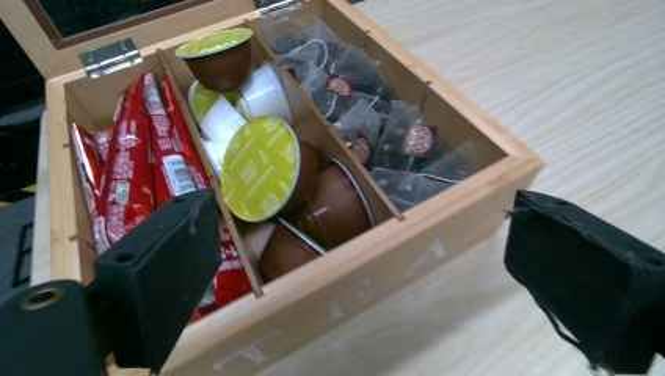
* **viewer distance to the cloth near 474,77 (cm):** Not found
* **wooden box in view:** 1
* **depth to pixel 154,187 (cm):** 18.6
